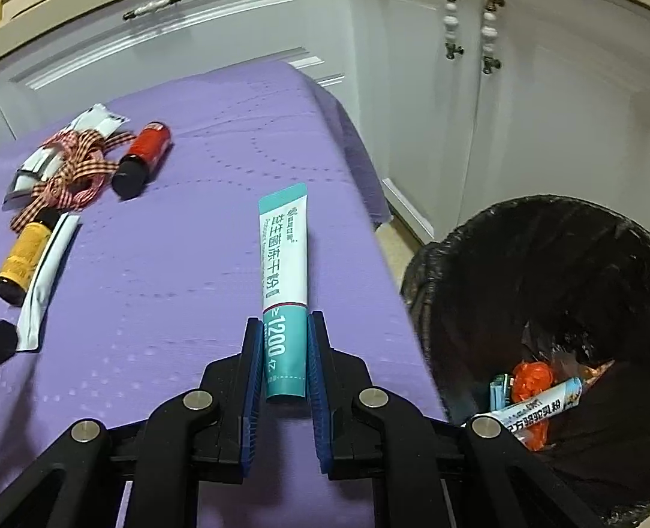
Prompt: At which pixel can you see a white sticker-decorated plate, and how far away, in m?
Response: There isn't a white sticker-decorated plate in this view.

Prompt: Which is closer to the camera if you compare the teal-and-white tube located at (281, 264) and the spot at (569, 217)?
Response: The teal-and-white tube located at (281, 264).

